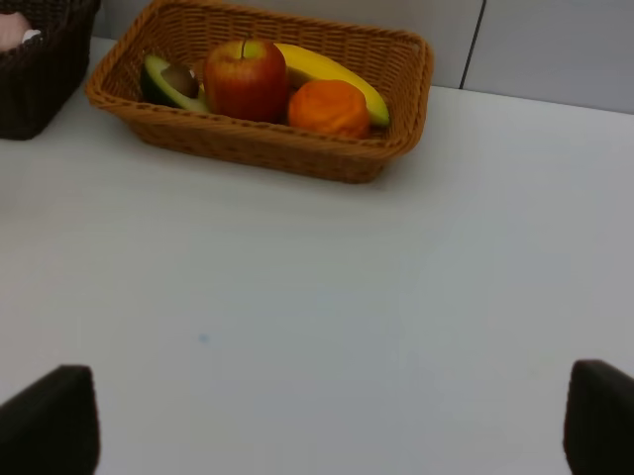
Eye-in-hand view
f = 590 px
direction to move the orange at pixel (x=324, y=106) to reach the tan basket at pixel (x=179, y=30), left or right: left
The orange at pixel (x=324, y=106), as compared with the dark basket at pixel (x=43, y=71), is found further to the right in the image.
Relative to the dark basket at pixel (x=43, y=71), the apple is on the right in the image.
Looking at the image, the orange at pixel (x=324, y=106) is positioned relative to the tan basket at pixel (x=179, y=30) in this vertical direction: down.
